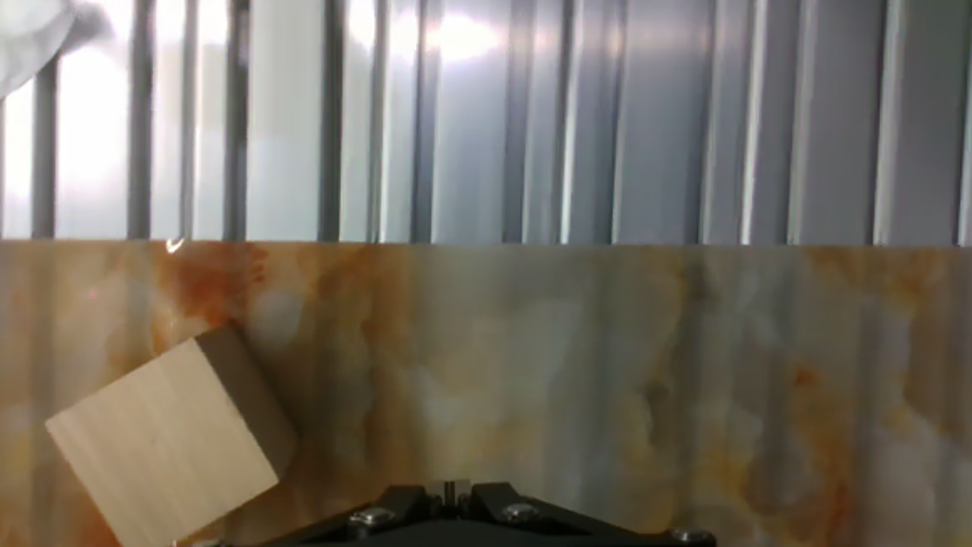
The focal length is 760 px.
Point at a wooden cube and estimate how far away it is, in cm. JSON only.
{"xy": [175, 442], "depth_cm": 26.8}
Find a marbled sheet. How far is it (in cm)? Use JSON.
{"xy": [737, 391], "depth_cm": 33.6}
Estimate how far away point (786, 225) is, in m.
0.34
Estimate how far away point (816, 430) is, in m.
0.34
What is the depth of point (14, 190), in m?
0.32
